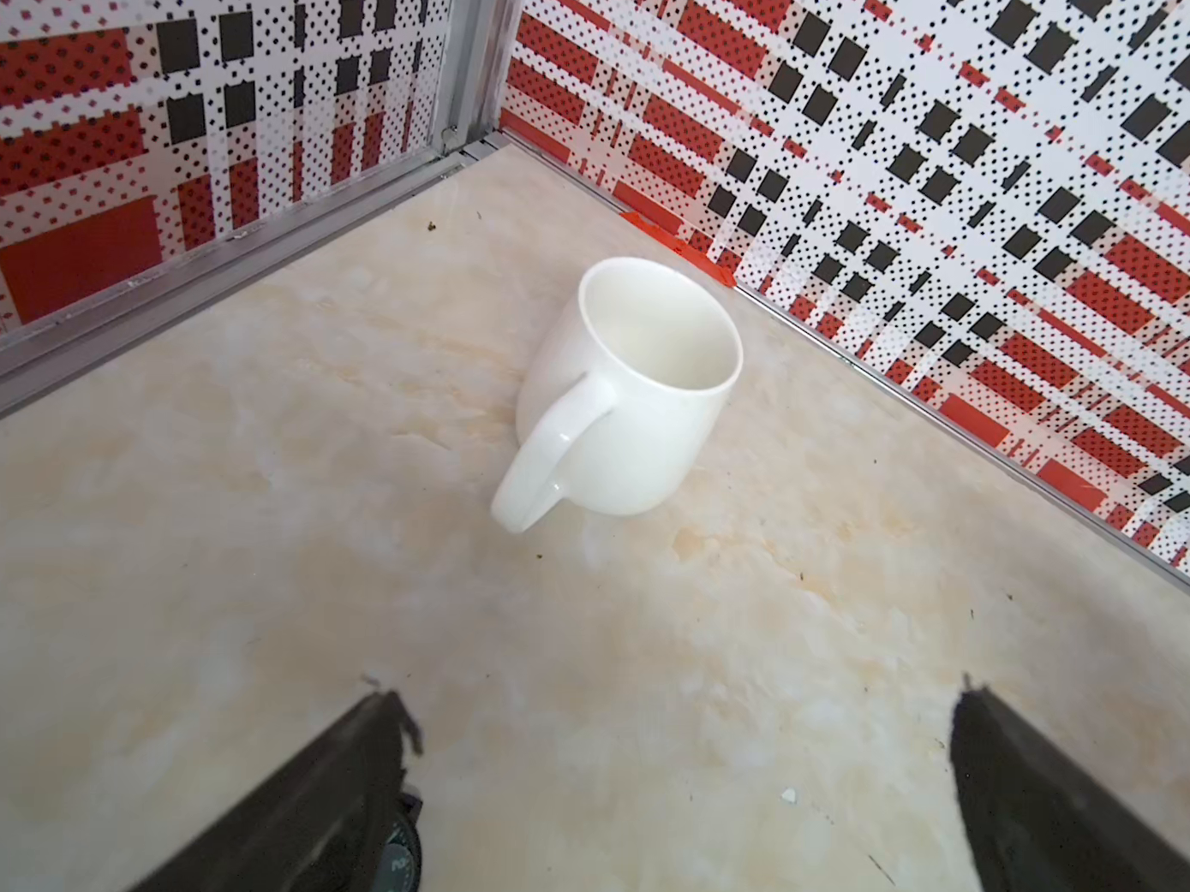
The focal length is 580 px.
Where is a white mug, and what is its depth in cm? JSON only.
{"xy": [594, 394], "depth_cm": 22.5}
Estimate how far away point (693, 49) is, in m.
0.438
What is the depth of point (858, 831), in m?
0.247
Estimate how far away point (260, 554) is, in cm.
21.2
